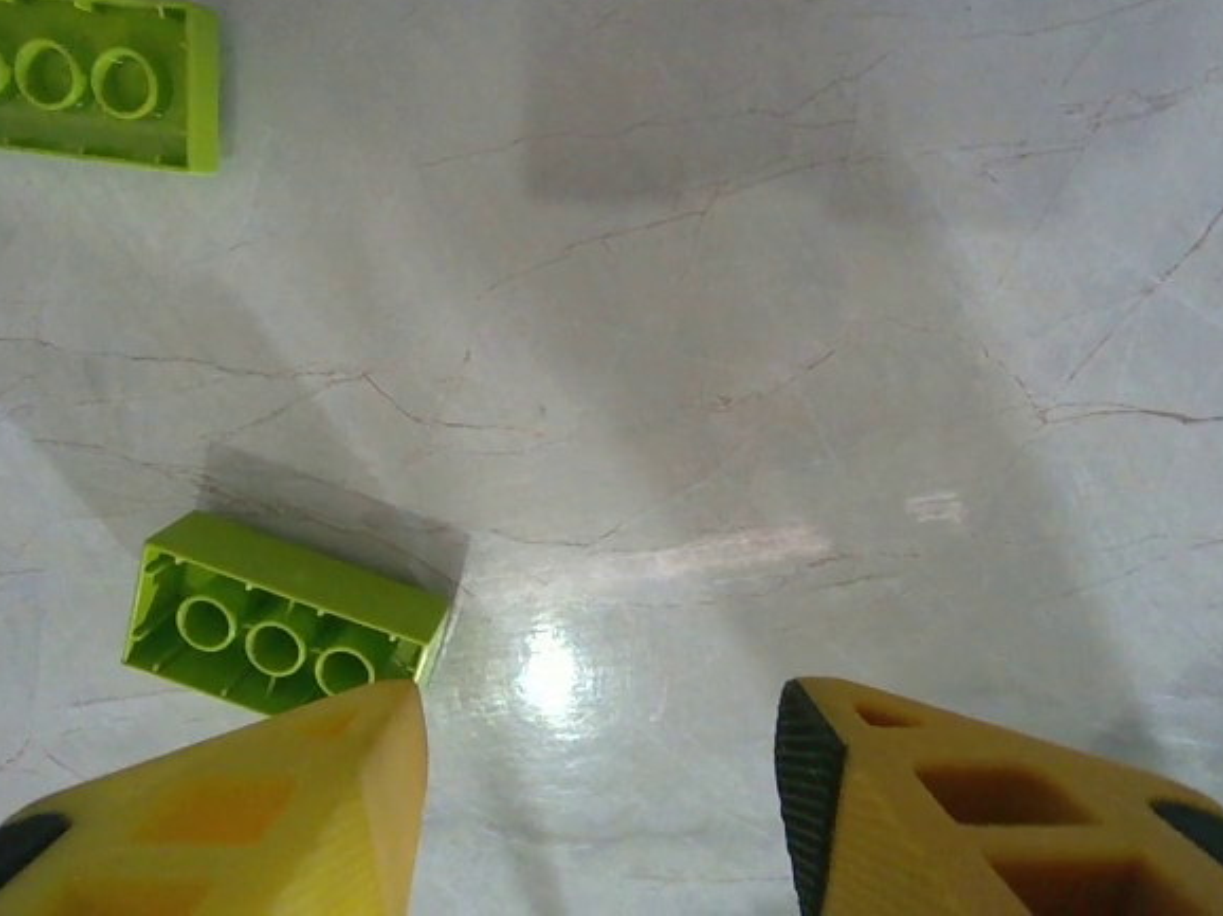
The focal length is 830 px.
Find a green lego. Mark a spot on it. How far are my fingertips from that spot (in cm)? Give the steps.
Where the fingertips would meet: at (602, 724), depth ≈ 9.3 cm
Green lego: at (282, 610), depth ≈ 17.9 cm
Ahead = object depth - fingertip depth = 17.9 - 9.3 = 8.6 cm
Right of the fingertips ≈ -6.8 cm
Down from the fingertips ≈ 0.8 cm
Distance = √(ahead² + right² + down²) = √(8.6² + (-6.8)² + 0.8²) = 11.0 cm
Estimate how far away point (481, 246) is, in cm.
17.4
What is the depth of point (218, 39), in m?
0.17
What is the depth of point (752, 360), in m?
0.17
